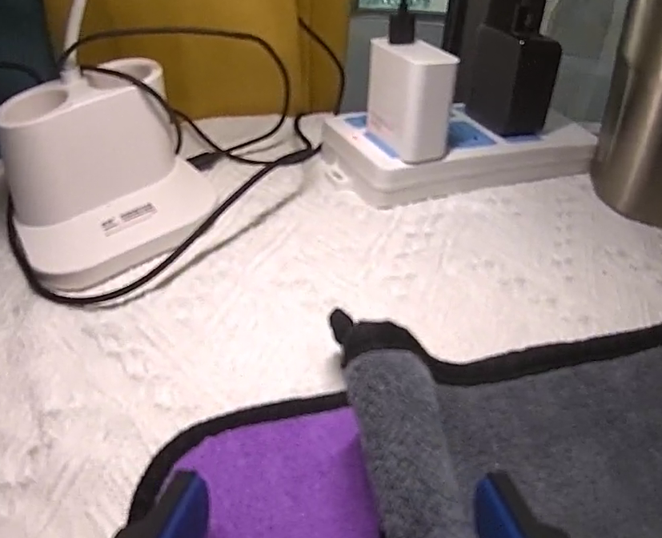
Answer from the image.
The towel at (636, 471) and the surface at (87, 351) sit about 213 millimetres from each other.
From the surface at (365, 410) to the surface at (435, 299) it is 105 millimetres.
From the lens, the surface at (435, 299) is about 210 millimetres away.
The depth of the towel at (636, 471) is 138 millimetres.
